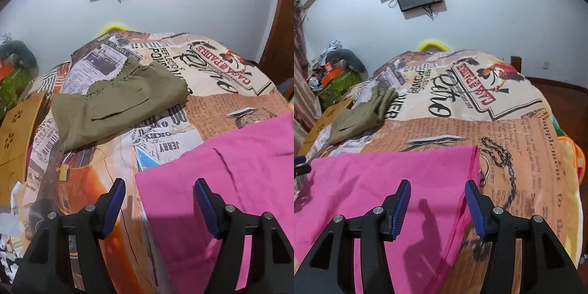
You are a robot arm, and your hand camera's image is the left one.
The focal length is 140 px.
**Question:** Depth to the printed bedspread at <215, 68>, please.
(A) 61 centimetres
(B) 38 centimetres
**Answer:** (B) 38 centimetres

**Question:** Which is nearer to us in this shot, the point at <99, 154> or the point at <174, 171>?
(A) the point at <174, 171>
(B) the point at <99, 154>
**Answer:** (A) the point at <174, 171>

**Question:** What's the as-the-crow-flies distance from the printed bedspread at <215, 68> to the point at <174, 171>?
(A) 27 centimetres
(B) 44 centimetres
**Answer:** (B) 44 centimetres

**Question:** Estimate the real-world distance between the point at <149, 190> and the point at <107, 243>.
(A) 18 centimetres
(B) 10 centimetres
(C) 6 centimetres
**Answer:** (B) 10 centimetres

**Question:** Where along the depth axis is the point at <107, 243>, counting from the camera?
(A) 15 centimetres
(B) 24 centimetres
**Answer:** (A) 15 centimetres

**Question:** Could you tell me how far apart the point at <186, 228> and the point at <57, 105> really are?
(A) 20 centimetres
(B) 38 centimetres
**Answer:** (B) 38 centimetres

